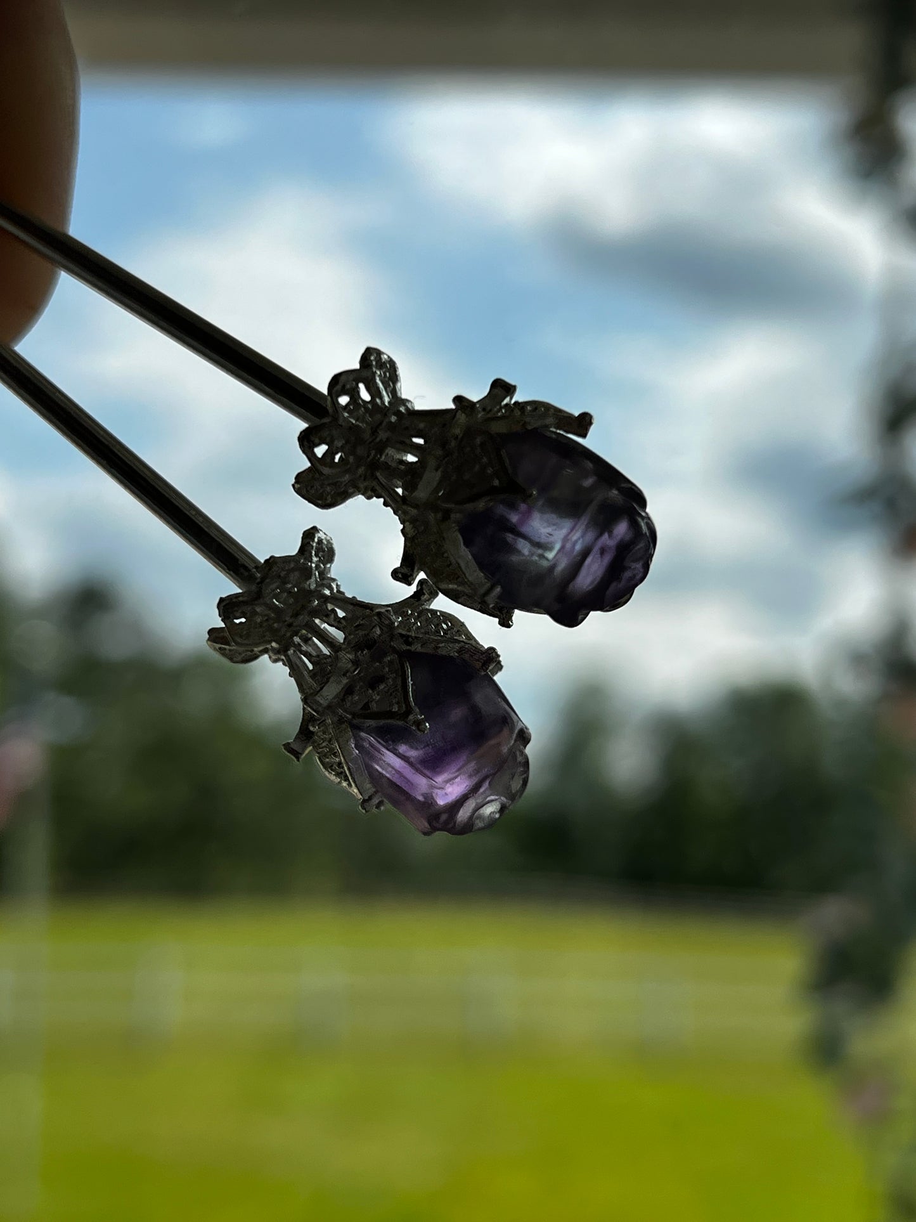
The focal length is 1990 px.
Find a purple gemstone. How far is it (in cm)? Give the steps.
Pixel: (563, 532)
Edge pixels: (512, 434), (605, 610)
Apparent size = sqrt((605 - 512)**2 + (610 - 434)**2) = 199 px
Actual size ~ 1.4 cm
Distance = focal length * actual size / apparent size = 1990 * 1.4 / 199 = 14.0 cm
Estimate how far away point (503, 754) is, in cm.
14.3
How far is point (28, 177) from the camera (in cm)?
19.0
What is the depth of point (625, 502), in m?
0.14
